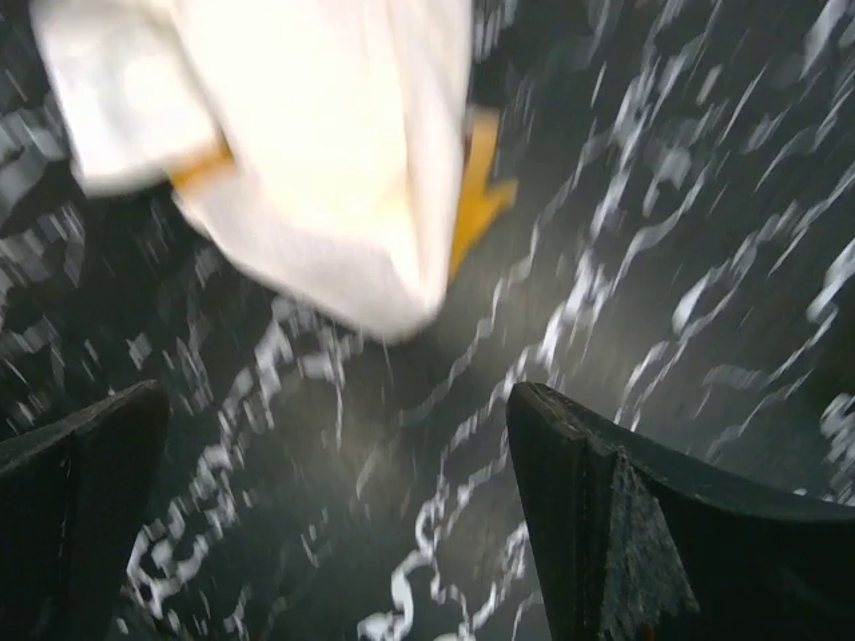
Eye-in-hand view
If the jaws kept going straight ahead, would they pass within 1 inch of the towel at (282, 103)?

Nope

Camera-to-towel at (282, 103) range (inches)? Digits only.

11.9

